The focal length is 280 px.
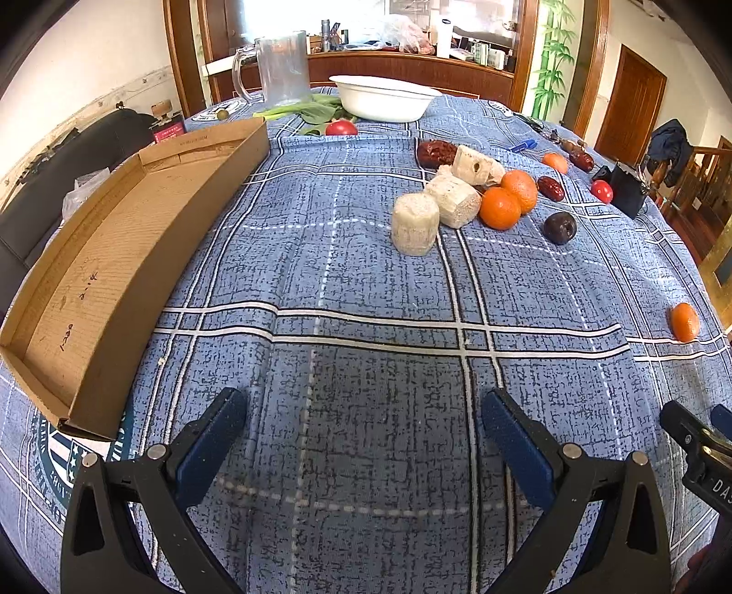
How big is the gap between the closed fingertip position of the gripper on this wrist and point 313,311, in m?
0.042

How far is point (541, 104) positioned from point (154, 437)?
4.110ft

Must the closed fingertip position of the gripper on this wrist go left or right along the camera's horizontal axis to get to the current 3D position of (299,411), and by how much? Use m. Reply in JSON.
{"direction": "left", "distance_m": 0.027}

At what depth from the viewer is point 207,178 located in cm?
15.6

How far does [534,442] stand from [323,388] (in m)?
0.085

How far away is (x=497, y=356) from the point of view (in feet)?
0.404

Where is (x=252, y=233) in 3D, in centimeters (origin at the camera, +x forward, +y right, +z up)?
(17.4, -7.5, 5.0)

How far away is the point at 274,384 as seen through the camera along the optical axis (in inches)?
4.54

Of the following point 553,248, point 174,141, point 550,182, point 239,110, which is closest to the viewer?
point 553,248

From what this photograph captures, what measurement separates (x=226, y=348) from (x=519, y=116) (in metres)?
0.599

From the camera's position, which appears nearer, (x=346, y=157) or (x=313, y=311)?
(x=313, y=311)

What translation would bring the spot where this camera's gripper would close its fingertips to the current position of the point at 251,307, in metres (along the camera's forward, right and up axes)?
(0.007, -0.059, 0.035)

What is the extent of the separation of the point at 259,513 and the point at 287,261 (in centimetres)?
13.1

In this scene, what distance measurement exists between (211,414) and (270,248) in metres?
0.110

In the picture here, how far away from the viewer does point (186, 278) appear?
154 millimetres

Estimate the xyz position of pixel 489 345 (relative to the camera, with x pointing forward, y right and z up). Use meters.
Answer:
(0.127, 0.061, -0.018)

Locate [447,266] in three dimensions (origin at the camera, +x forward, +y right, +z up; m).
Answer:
(0.156, 0.048, 0.024)

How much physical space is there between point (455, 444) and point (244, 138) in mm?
321

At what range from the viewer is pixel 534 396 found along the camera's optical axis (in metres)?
0.109

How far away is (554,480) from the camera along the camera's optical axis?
52mm

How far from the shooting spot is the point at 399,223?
0.484ft

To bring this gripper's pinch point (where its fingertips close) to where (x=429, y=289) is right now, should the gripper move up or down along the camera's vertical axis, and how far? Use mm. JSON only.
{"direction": "up", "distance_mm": 44}

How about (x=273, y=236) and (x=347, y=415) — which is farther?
(x=273, y=236)

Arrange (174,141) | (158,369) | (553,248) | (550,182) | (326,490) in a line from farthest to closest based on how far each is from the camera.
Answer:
(174,141)
(550,182)
(553,248)
(158,369)
(326,490)

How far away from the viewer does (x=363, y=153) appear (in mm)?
248

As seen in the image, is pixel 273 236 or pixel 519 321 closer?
pixel 519 321

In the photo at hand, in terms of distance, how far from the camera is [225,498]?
0.273ft
